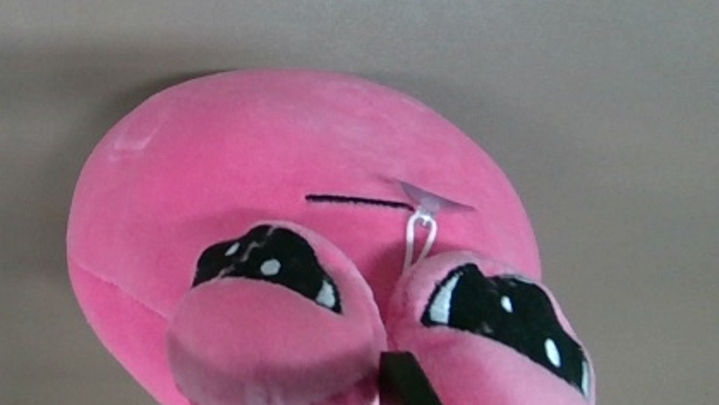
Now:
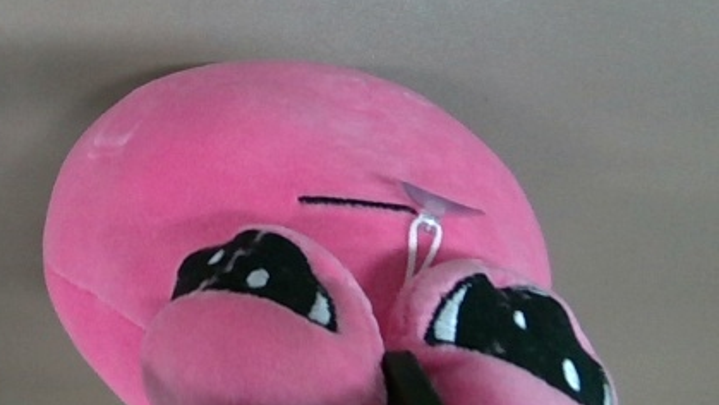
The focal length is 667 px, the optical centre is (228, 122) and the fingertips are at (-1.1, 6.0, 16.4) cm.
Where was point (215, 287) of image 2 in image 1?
[233, 275]
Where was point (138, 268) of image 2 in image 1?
[158, 261]
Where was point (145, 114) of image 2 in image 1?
[161, 119]
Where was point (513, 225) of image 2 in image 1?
[504, 221]
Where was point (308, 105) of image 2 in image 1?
[313, 111]
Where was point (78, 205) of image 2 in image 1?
[100, 204]
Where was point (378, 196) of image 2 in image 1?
[378, 194]
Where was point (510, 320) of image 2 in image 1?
[498, 304]
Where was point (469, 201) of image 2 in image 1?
[462, 199]
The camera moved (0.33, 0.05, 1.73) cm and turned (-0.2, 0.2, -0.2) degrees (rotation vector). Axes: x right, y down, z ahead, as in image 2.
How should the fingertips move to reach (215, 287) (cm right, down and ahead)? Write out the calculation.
Same point in image 1: (233, 275)
Lens distortion: small
Corrected for the turn = (233, 275) rotated by (0.2, -0.2, 0.2) degrees = (230, 273)
Parallax in x = 230 - 215 = 15 px
Pixels from centre = 230 - 228 = 2 px
Depth = (focal length * move right - pixels from centre * move ahead) / parallax = (667 * 0.33 - 2 * 1.73) / 15 = (220.11 - 3.46) / 15 = 216.65 / 15 = 14.4 cm
Right of the camera = (x - centre x) * depth / focal length = (215 - 228) * 14.4 / 667 = -0.3 cm
Down from the camera = (y - centre y) * depth / focal length = (287 - 122) * 14.4 / 667 = 3.6 cm
Offset = (right, down, depth) - fingertips = (-0.3, 3.6, 14.4) - (-1.1, 6.0, 16.4) = (0.8, -2.4, -2.0) cm
Between the fingers? no
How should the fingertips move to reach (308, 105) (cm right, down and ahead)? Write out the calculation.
Same point in image 1: (313, 111)
Lens distortion: small
Corrected for the turn = (313, 111) rotated by (0.2, -0.2, 0.2) degrees = (311, 109)
Parallax in y = 109 - 105 = 4 px, too small to triangulate
Depth: about 21.1 cm
Right of the camera = (x - centre x) * depth / focal length = (308 - 228) * 21.1 / 667 = 2.5 cm
Down from the camera = (y - centre y) * depth / focal length = (105 - 122) * 21.1 / 667 = -0.5 cm
Offset = (right, down, depth) - fingertips = (2.5, -0.5, 21.1) - (-1.1, 6.0, 16.4) = (3.6, -6.5, 4.7) cm
Between the fingers? no
